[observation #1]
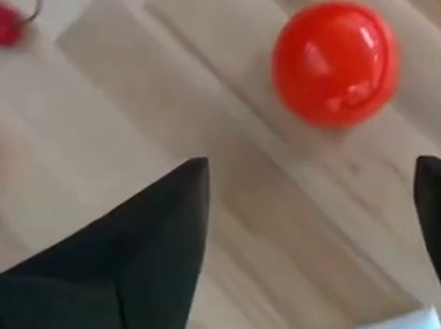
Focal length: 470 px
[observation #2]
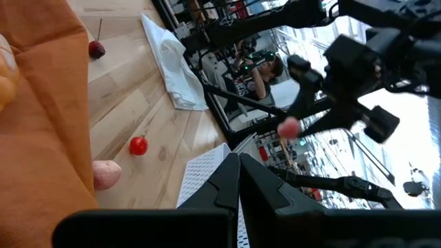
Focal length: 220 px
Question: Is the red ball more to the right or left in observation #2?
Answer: Left.

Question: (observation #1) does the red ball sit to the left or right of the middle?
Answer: Right.

